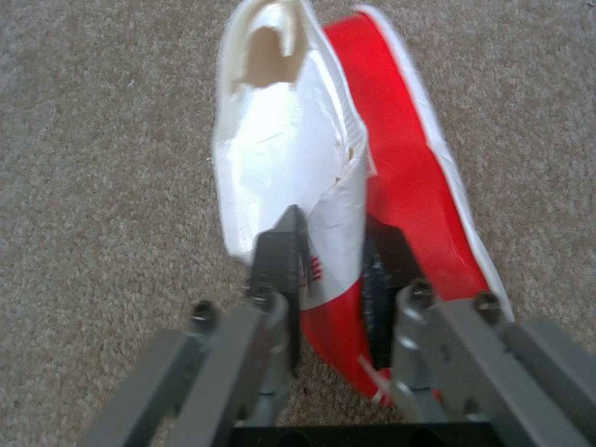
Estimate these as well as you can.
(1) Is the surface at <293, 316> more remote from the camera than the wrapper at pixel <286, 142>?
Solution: No.
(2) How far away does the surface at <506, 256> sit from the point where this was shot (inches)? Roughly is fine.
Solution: 5 in.
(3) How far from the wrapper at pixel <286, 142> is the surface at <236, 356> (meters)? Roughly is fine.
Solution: 0.08 m.
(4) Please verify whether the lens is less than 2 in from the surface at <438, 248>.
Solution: No.
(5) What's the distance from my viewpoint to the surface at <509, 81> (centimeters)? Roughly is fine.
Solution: 17 cm.
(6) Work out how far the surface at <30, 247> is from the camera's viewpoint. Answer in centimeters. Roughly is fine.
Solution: 16 cm.
